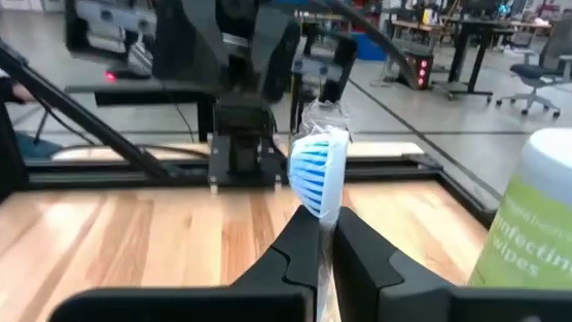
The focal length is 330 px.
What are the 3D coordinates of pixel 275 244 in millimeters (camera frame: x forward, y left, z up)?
(77, 2, -19)

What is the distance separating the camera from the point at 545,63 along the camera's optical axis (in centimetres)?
377.9

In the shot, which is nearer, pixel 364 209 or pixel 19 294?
pixel 19 294

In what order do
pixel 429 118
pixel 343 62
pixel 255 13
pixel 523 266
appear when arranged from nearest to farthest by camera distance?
1. pixel 255 13
2. pixel 343 62
3. pixel 523 266
4. pixel 429 118

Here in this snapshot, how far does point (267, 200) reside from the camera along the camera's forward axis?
548 millimetres

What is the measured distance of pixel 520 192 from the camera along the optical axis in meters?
0.27

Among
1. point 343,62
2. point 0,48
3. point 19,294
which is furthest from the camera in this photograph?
point 0,48

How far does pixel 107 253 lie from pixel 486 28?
16.011 feet

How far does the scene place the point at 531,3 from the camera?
4.74 m

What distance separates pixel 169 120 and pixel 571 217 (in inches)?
123.74

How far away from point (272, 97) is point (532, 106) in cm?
533.0

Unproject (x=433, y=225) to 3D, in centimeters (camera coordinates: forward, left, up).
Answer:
(51.1, -22.9, -10.0)

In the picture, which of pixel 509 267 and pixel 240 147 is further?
pixel 240 147

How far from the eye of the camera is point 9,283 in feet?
1.22

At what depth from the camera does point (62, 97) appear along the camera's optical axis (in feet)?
1.56

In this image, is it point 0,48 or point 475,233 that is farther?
point 475,233

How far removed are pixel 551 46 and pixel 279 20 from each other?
4.79 metres

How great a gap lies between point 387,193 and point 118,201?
44.4cm

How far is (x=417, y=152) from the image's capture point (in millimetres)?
746

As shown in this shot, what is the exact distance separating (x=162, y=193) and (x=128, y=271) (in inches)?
6.61

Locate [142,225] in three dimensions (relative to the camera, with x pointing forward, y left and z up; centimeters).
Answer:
(47.1, 20.2, -9.1)

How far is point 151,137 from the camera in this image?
2736 millimetres

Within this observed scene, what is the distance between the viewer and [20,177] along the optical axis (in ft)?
1.70
